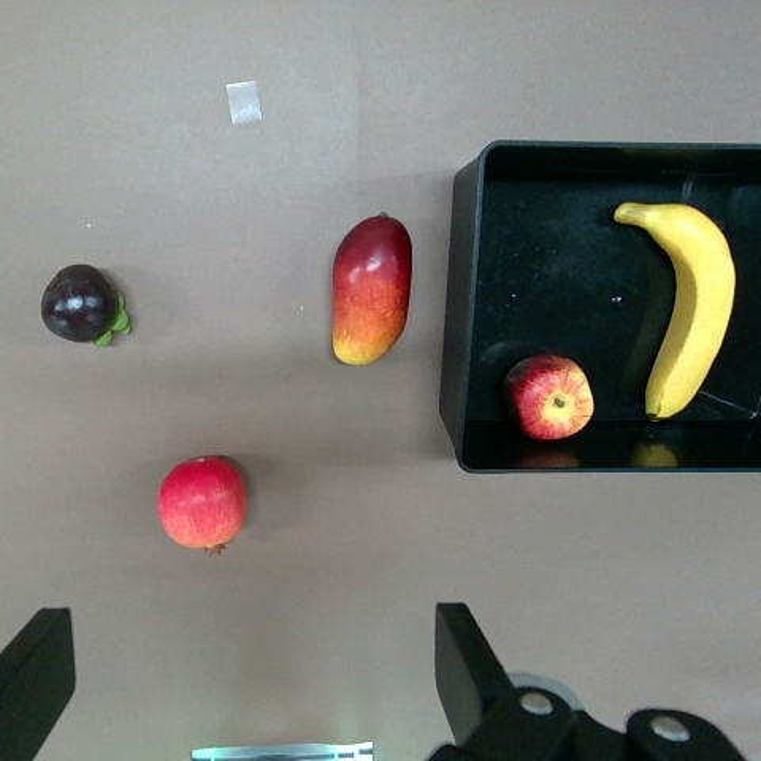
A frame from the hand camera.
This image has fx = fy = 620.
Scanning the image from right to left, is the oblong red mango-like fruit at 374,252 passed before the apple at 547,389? No.
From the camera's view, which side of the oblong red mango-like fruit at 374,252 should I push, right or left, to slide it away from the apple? Right.
